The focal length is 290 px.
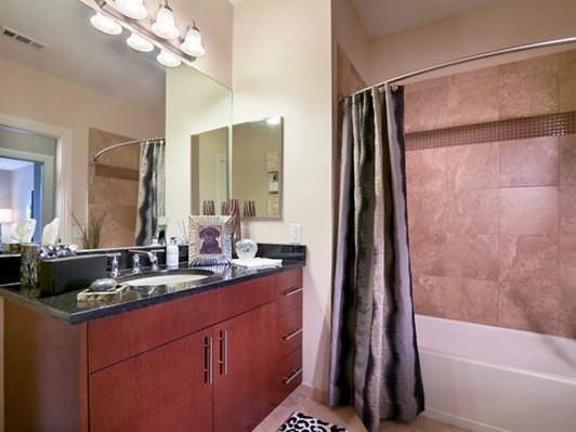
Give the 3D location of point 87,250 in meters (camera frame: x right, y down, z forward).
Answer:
(-1.00, 0.17, 1.44)

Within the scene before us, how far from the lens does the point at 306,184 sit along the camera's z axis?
1.92m

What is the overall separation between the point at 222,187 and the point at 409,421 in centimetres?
193

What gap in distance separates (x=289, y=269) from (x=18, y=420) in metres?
1.32

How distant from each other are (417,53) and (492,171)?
1220 mm

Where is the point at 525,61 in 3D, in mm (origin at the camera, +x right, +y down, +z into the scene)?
(1746, -1138, 2099)

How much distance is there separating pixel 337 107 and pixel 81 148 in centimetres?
148

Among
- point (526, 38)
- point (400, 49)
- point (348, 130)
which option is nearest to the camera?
point (348, 130)

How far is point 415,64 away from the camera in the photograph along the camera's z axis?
8.33 feet

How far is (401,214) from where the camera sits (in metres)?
1.61

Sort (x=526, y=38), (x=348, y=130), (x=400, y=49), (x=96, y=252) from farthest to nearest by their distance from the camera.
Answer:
(x=400, y=49) → (x=526, y=38) → (x=348, y=130) → (x=96, y=252)

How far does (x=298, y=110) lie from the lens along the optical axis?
1.96 m

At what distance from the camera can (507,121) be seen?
2.16 meters

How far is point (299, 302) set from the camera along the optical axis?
1.90 meters

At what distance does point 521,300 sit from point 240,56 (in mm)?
2781

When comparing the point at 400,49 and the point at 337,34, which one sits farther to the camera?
the point at 400,49

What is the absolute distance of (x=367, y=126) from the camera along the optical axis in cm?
174

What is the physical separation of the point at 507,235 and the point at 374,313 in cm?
134

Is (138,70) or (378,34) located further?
(378,34)

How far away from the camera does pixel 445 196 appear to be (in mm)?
2381

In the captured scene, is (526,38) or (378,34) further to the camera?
(378,34)

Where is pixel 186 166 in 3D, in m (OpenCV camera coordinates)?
(-0.70, -0.34, 1.99)

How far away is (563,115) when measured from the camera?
1.98 metres
